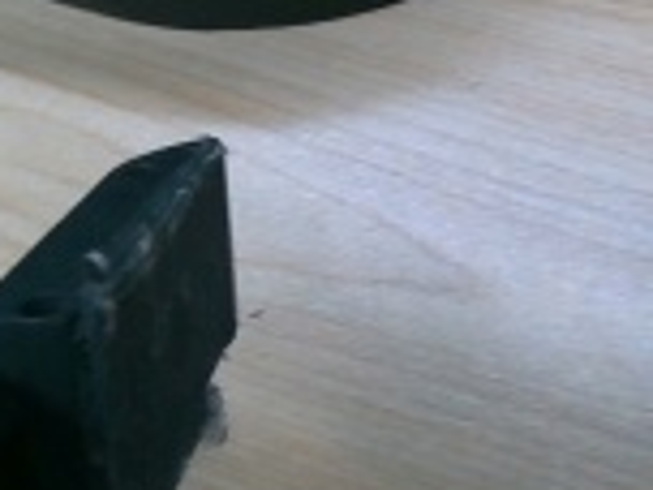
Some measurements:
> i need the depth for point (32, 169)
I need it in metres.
0.152 m
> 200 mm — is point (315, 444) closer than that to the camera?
yes
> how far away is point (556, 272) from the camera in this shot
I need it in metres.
0.129 m
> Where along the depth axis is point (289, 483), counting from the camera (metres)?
0.124 m
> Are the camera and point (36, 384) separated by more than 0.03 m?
yes
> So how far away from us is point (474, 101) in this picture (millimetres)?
143 mm
